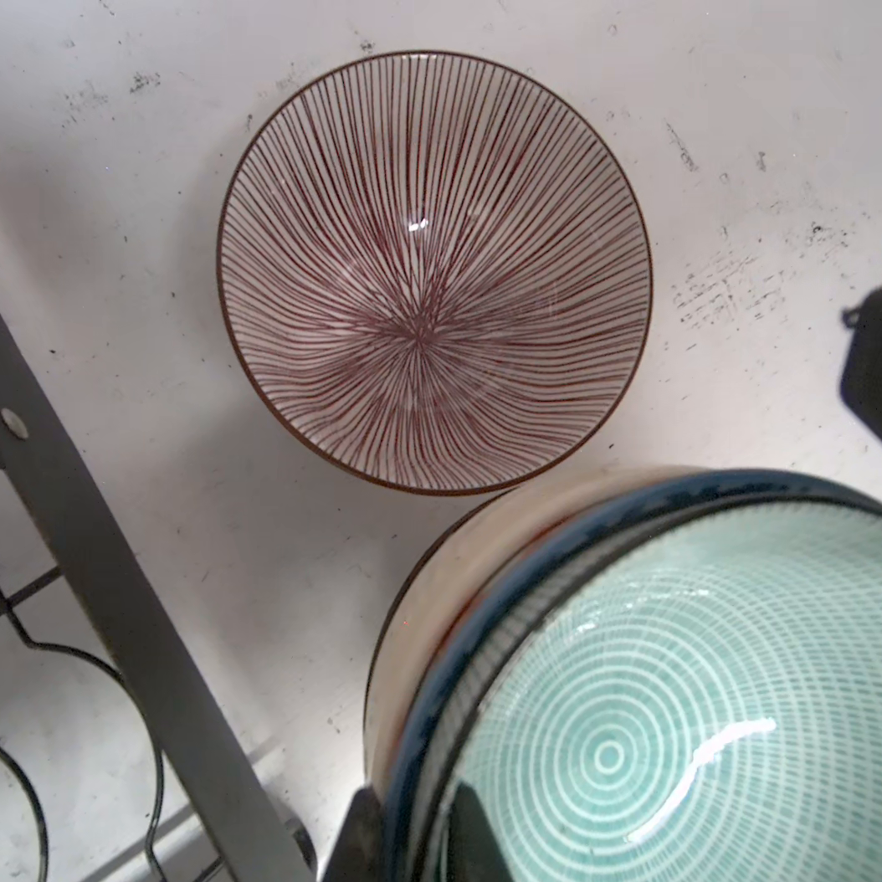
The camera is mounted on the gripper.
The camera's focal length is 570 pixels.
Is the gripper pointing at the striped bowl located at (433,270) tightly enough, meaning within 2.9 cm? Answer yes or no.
No
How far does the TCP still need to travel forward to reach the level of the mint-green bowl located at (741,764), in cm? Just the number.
2.3
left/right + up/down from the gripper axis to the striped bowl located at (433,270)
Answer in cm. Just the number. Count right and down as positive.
[1.0, -6.4]
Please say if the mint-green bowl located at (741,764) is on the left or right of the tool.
right
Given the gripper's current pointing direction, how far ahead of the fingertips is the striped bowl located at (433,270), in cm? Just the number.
14.2
